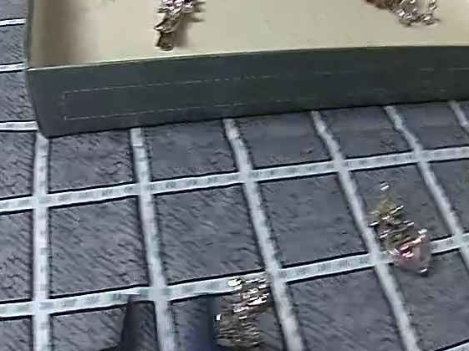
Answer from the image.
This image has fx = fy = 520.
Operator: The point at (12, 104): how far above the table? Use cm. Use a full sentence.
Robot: Measured up from the table, the point at (12, 104) is at 0.0 centimetres.
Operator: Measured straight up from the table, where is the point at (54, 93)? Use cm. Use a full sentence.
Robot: Relative to the table, the height of the point at (54, 93) is 2.3 centimetres.
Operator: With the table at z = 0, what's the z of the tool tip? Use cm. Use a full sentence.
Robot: The fingertips are 2.8 centimetres off the table.
